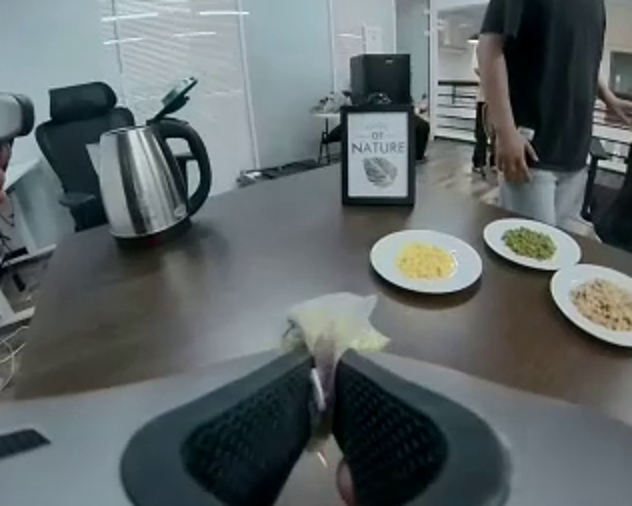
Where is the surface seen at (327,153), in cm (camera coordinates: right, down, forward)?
(12.4, -116.2, 337.8)

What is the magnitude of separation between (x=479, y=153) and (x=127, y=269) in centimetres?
354.7

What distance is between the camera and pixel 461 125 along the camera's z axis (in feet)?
14.833

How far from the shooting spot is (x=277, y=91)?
9.247 ft

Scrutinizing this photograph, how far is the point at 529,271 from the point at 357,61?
247.3cm

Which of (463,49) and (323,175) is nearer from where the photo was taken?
(323,175)

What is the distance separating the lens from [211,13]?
2136 millimetres

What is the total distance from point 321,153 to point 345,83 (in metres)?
0.916

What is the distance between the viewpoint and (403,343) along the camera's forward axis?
313 millimetres

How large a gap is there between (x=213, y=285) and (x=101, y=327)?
6.32 inches

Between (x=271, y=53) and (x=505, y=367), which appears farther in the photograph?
(x=271, y=53)

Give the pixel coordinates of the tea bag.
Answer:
[337,325]

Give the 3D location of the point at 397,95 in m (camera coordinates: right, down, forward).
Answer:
(0.689, -1.327, 2.278)

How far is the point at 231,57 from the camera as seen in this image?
7.955 feet

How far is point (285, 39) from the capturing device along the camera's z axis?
8.573 ft

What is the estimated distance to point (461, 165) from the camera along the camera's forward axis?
11.028 feet

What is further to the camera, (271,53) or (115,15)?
(271,53)

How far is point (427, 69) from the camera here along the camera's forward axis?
3.984 metres
